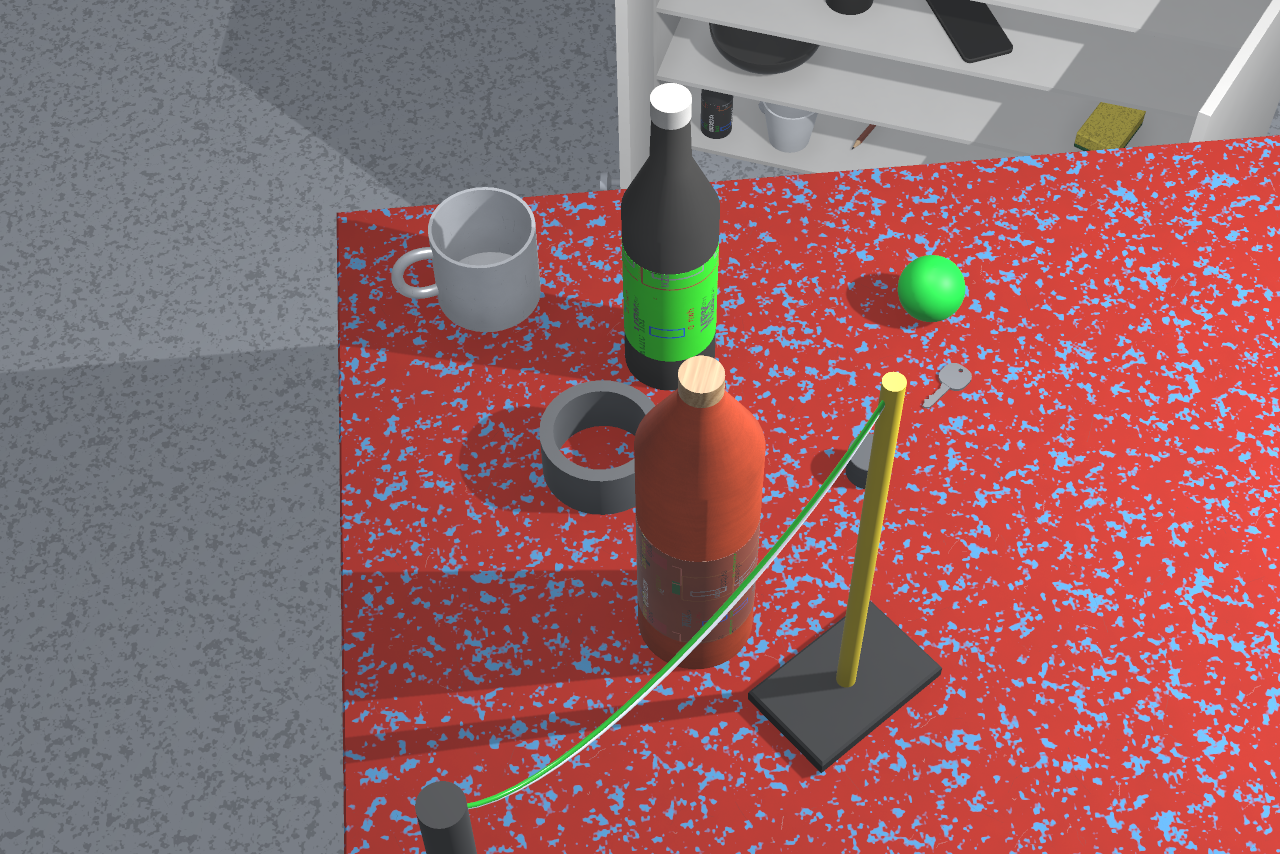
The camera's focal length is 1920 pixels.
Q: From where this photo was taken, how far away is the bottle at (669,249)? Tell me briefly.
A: 1.45 meters from the camera.
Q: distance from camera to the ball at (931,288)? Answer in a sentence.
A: Its depth is about 1.59 meters.
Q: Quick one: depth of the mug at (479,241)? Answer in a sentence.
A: I'd estimate 1.67 meters.
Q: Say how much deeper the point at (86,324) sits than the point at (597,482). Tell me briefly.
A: Close to 1.33 meters.
